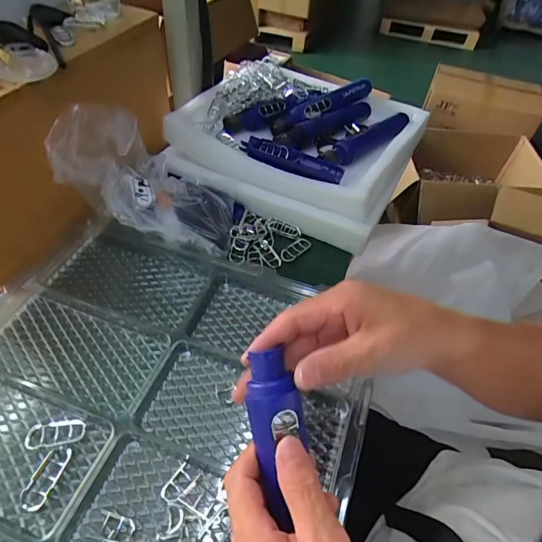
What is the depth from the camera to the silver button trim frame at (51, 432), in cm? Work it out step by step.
Opposite edges: (24, 438), (85, 428)
True size across the view ~ 6.0 cm
Size in pixels = sqrt((85 - 24)**2 + (438 - 428)**2) = 62 px
Focal length ~ 390 px
Distance from the camera = focal length * true size / size in pixels = 390 * 6.0 / 62 = 37.7 cm
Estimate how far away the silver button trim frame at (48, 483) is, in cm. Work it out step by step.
Opposite edges: (66, 447), (27, 512)
True size across the view ~ 6.8 cm
Size in pixels = sqrt((66 - 27)**2 + (512 - 447)**2) = 76 px
Distance from the camera = focal length * true size / size in pixels = 390 * 6.8 / 76 = 34.9 cm
